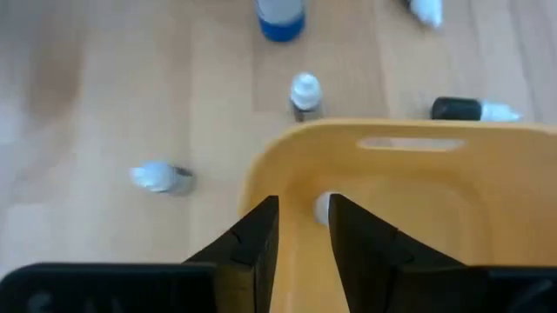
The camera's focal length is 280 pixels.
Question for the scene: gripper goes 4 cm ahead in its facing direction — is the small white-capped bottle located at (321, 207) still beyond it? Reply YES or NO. YES.
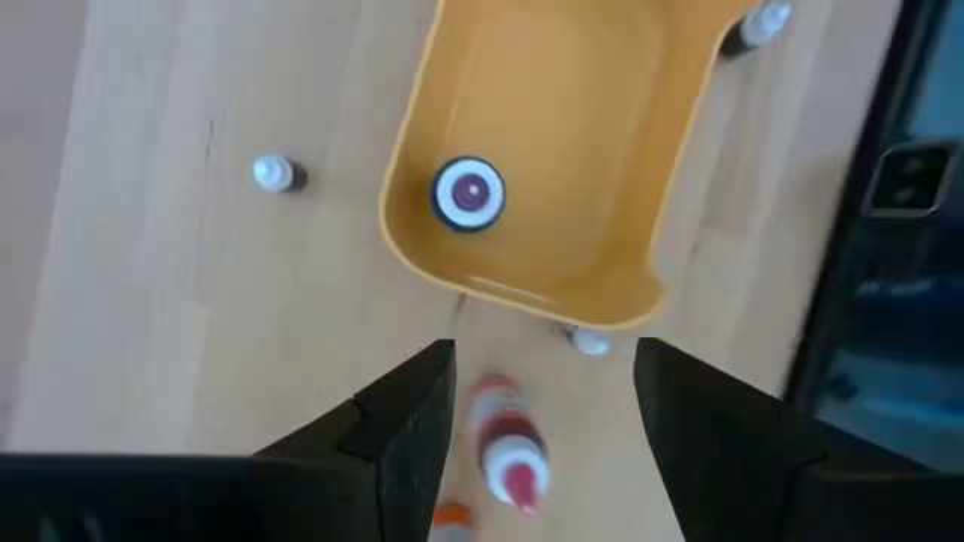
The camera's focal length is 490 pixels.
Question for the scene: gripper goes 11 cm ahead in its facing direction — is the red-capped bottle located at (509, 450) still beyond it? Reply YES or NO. NO.
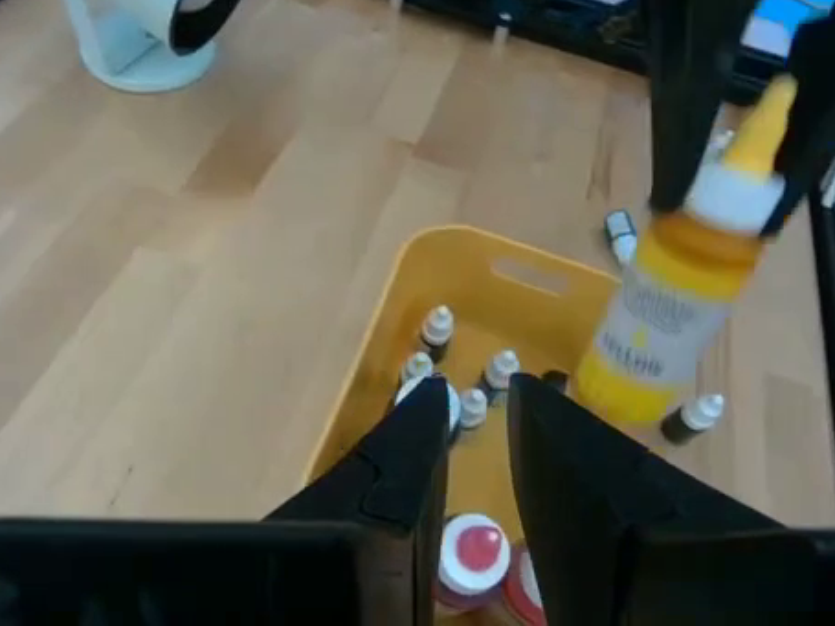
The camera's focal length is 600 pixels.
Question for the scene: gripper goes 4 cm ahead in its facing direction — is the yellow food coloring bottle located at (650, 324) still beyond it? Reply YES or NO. YES.
